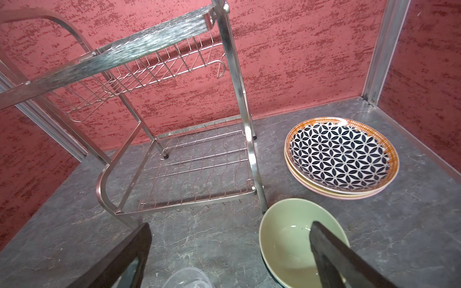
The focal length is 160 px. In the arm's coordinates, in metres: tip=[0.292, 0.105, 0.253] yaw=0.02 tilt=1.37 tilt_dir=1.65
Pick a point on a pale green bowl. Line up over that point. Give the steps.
Pale green bowl: at (288, 218)
Spot straight below the gripper: below the image
Offset right in the image ≈ 0.055 m
Offset up in the image ≈ 0.094 m
Image right, in the arm's axes = (cos(yaw), sin(yaw)) = (cos(0.02), sin(0.02)) = (1.000, 0.020)
Image up, in the arm's axes = (-sin(yaw), cos(yaw)) = (-0.020, 1.000)
Move = offset right × image right + offset up × image up = 0.055 × (1.000, 0.020) + 0.094 × (-0.020, 1.000) = (0.053, 0.095) m
Target = tip + move = (0.292, 0.105) + (0.053, 0.095) = (0.345, 0.200) m
Distance to move = √(0.053² + 0.095²) = 0.109 m
Lined up already (within 0.02 m)? 0.109 ≥ 0.02, so no
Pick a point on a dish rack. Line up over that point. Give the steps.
Dish rack: at (205, 154)
Spot straight below the gripper: below the image
Offset right in the image ≈ -0.137 m
Offset up in the image ≈ 0.343 m
Image right, in the arm's axes = (cos(yaw), sin(yaw)) = (cos(0.02), sin(0.02)) = (1.000, 0.020)
Image up, in the arm's axes = (-sin(yaw), cos(yaw)) = (-0.020, 1.000)
Move = offset right × image right + offset up × image up = -0.137 × (1.000, 0.020) + 0.343 × (-0.020, 1.000) = (-0.144, 0.340) m
Target = tip + move = (0.292, 0.105) + (-0.144, 0.340) = (0.148, 0.445) m
Distance to move = √((-0.144)² + 0.340²) = 0.369 m
Lined up already (within 0.02 m)? 0.369 ≥ 0.02, so no
